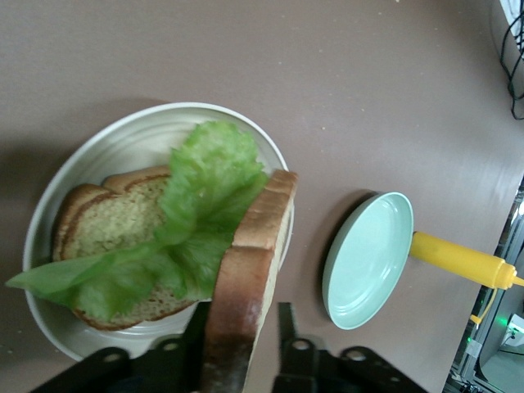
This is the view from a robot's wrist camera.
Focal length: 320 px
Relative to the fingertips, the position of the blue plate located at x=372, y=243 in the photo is higher.
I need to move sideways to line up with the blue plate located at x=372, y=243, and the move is 166 mm to the right.
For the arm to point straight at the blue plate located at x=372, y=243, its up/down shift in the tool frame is 27 mm down.
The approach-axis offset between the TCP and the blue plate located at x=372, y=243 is 295 mm.
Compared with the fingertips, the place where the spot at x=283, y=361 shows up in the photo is lower.
